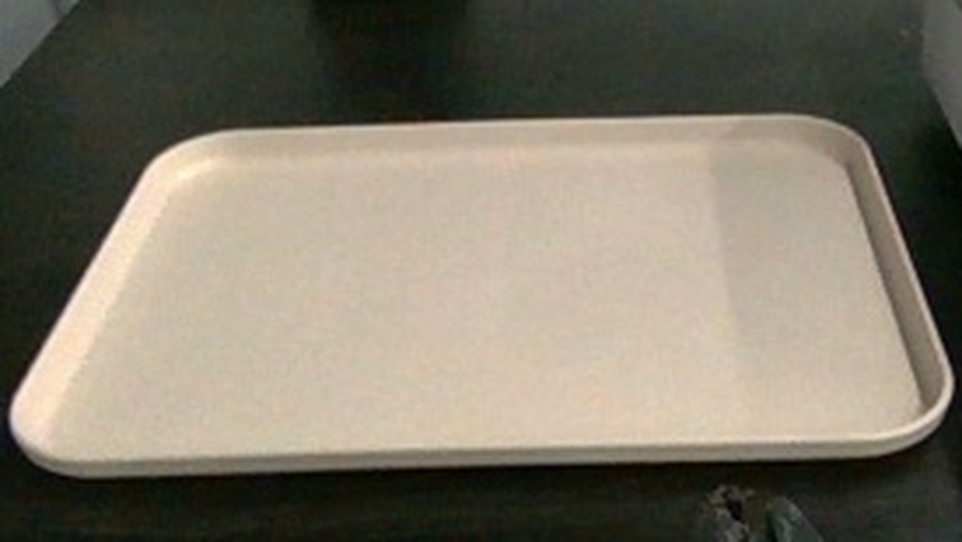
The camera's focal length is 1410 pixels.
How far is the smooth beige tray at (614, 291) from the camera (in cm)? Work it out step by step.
True size ~ 30.3 cm
Opposite edges: (68, 304), (915, 284)
Size in pixels = sqrt((915 - 68)**2 + (304 - 284)**2) = 847 px
Depth = focal length * true size / size in pixels = 1410 * 30.3 / 847 = 50.4 cm
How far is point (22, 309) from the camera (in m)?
0.53
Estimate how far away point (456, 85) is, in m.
0.68
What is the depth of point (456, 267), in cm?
53.8
